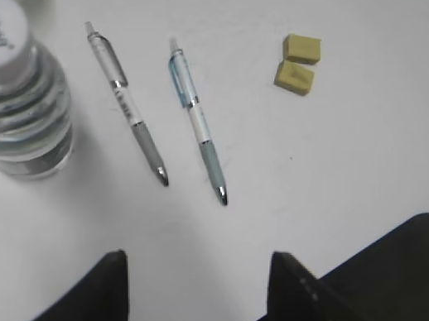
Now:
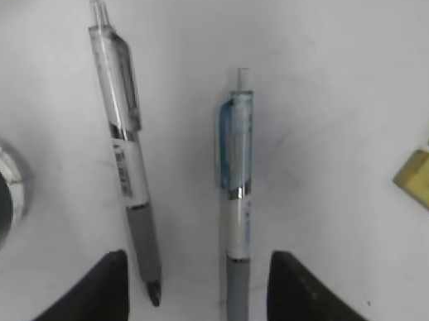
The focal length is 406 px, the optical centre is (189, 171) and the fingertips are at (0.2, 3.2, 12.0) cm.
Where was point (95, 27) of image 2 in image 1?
[90, 34]
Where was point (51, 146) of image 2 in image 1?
[79, 104]
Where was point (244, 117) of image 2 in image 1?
[181, 61]
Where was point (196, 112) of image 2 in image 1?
[156, 72]
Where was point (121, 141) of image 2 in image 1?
[119, 88]
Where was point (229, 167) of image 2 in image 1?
[183, 92]
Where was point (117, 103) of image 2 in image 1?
[111, 68]
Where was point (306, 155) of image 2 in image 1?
[221, 79]
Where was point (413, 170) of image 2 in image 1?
[279, 70]
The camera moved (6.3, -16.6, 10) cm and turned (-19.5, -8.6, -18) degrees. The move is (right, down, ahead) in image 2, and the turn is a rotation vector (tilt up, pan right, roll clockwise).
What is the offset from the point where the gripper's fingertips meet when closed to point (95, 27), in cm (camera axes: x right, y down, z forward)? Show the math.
Match in image 1: (90, 34)
Lens distortion: small
With the camera's turn undone = (90, 34) rotated by (19.5, 8.6, 18) degrees = (218, -162)
Disparity in y = -162 − 27 = -189 px
Pixels from centre = -162 − 171 = -333 px
Depth = (focal length × move down − pixels from centre × move ahead) / disparity = (406 × (-16.6) − (-333) × 10) / (-189) = (-6739.6 − (-3330)) / (-189) = -3409.6 / (-189) = 18.0 cm
Right of the camera = (x − centre x) × depth / focal length = (95 − 189) × 18.0 / 406 = -4.2 cm
Down from the camera = (y − centre y) × depth / focal length = (27 − 171) × 18.0 / 406 = -6.4 cm
Offset = (right, down, depth) − fingertips = (-4.2, -6.4, 18.0) − (0.2, 3.2, 12.0) = (-4.4, -9.6, 6.0) cm
Between the fingers? no
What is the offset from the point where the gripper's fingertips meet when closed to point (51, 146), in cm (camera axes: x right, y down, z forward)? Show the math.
Match in image 1: (79, 104)
Lens distortion: small
With the camera's turn undone = (79, 104) rotated by (19.5, 8.6, 18) degrees = (183, -73)
Disparity in y = -73 − 146 = -219 px
Pixels from centre = -73 − 171 = -244 px
Depth = (focal length × move down − pixels from centre × move ahead) / disparity = (406 × (-16.6) − (-244) × 10) / (-219) = (-6739.6 − (-2440)) / (-219) = -4299.6 / (-219) = 19.6 cm
Right of the camera = (x − centre x) × depth / focal length = (51 − 189) × 19.6 / 406 = -6.7 cm
Down from the camera = (y − centre y) × depth / focal length = (146 − 171) × 19.6 / 406 = -1.2 cm
Offset = (right, down, depth) − fingertips = (-6.7, -1.2, 19.6) − (0.2, 3.2, 12.0) = (-6.9, -4.4, 7.6) cm
Between the fingers? no
